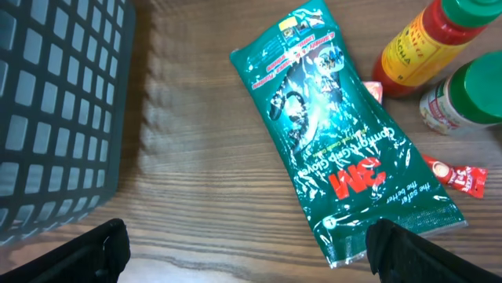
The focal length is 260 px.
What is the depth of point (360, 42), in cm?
34.1
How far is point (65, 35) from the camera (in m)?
0.24
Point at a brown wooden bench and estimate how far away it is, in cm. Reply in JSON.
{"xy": [197, 173], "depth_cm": 34.3}
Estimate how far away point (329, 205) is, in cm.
28.7
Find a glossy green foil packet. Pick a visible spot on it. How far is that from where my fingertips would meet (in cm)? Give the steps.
Where the fingertips would meet: pixel (249, 232), depth ≈ 9.5 cm
Glossy green foil packet: pixel (337, 149), depth ≈ 28.5 cm
Forward = object depth − fingertip depth = 28.5 − 9.5 = 19.0 cm
Right of the fingertips ≈ 9.7 cm
Down from the fingertips ≈ -2.5 cm
Straight-line distance = √(forward² + right² + down²) = √(19.0² + 9.7² + (-2.5)²) = 21.5 cm
